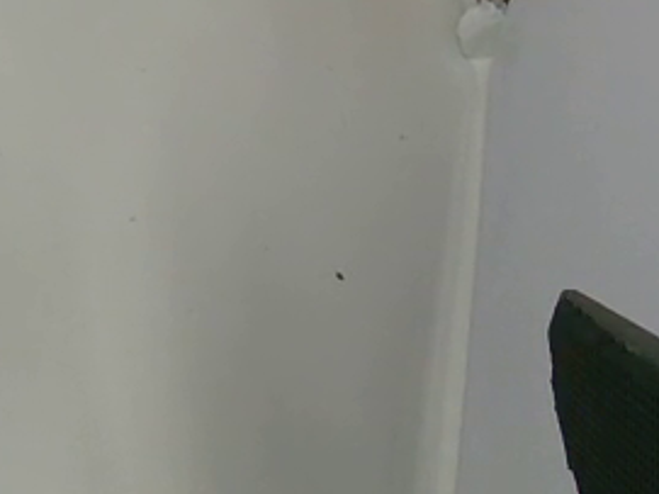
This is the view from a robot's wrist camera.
Seen from the camera, the surface at (222, 344) lies at a depth of 44.4 cm.
The distance from the surface at (365, 83) to the surface at (86, 30) is 15.0 cm.
The direct distance between the surface at (59, 278) and the surface at (222, 344) works out to 8.3 cm.
Looking through the camera, the surface at (346, 181) is about 48.0 cm away.
The z-distance from the camera to the surface at (387, 86) is 50.1 cm.
Looking through the camera, the surface at (74, 215) is about 45.6 cm away.
A string stretched from the surface at (74, 215) to the surface at (387, 86) would measure 17.4 cm.
